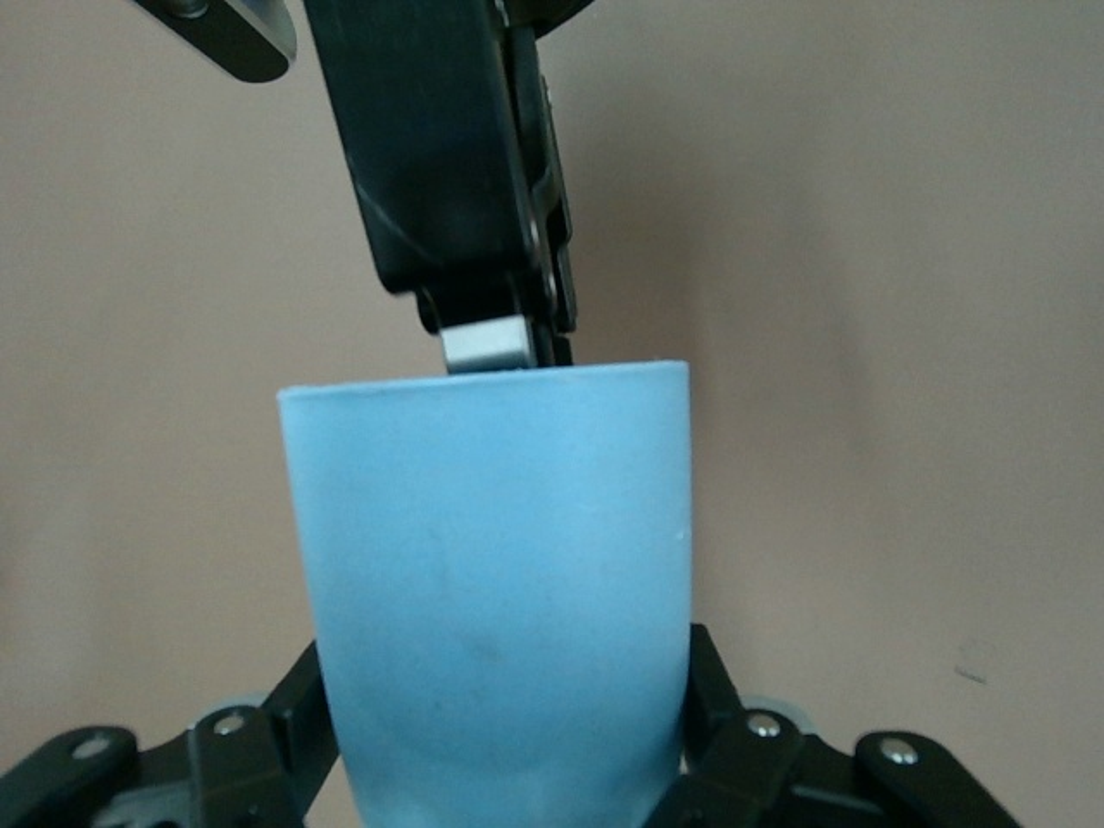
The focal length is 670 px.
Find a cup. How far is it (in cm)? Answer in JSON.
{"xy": [492, 521], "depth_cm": 10.2}
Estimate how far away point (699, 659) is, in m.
0.13
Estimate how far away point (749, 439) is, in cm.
42.5
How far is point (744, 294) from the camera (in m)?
0.43
